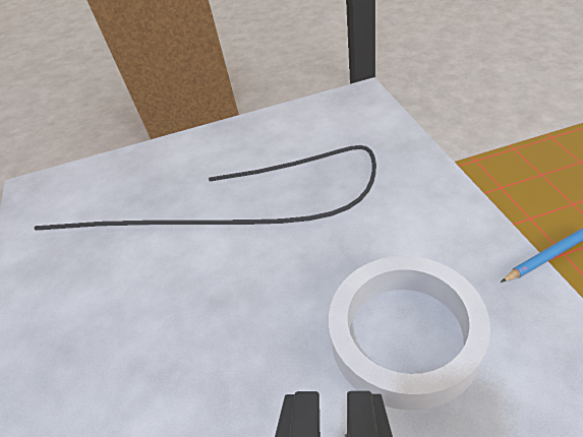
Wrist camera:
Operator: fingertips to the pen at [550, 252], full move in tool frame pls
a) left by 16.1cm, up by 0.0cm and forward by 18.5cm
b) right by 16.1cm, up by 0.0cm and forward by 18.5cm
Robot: b) right by 16.1cm, up by 0.0cm and forward by 18.5cm
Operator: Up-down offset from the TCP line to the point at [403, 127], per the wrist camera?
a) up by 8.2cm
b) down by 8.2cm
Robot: a) up by 8.2cm
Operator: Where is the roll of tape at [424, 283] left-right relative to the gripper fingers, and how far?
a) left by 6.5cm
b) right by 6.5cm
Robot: b) right by 6.5cm
